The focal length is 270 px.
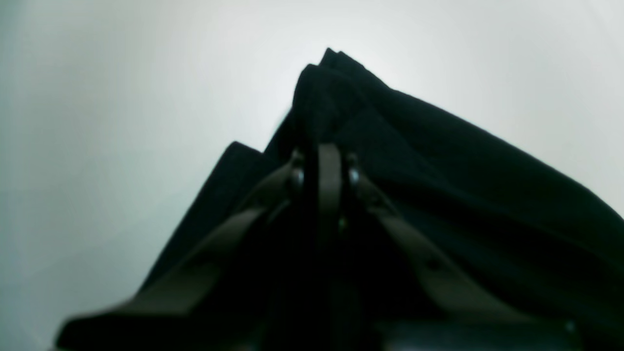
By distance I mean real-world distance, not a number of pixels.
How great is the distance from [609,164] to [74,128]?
340 mm

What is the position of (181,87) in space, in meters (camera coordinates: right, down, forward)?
(-0.079, -0.052, 0.153)

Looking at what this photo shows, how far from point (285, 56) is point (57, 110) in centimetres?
12.9

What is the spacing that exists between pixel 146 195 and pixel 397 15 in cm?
19.9

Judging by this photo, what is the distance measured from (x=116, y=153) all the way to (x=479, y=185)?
8.19 inches

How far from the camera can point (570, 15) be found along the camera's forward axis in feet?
0.708

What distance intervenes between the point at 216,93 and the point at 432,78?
14.1cm

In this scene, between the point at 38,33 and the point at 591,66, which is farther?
the point at 591,66

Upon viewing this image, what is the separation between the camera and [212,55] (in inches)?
6.33

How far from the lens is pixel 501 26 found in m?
0.201

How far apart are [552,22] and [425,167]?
0.182 metres

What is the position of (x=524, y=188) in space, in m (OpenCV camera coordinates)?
(0.129, 0.007, 0.164)

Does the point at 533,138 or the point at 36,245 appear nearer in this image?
the point at 36,245

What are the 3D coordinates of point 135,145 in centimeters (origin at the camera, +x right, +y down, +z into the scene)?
(-9.8, -1.8, 14.2)

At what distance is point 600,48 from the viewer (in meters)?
0.211

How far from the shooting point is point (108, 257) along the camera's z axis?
12.8cm

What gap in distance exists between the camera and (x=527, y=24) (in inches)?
8.11

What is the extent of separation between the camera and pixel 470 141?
0.163m

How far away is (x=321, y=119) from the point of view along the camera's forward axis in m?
0.147

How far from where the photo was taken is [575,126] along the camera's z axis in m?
0.188

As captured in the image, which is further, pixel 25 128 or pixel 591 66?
pixel 591 66
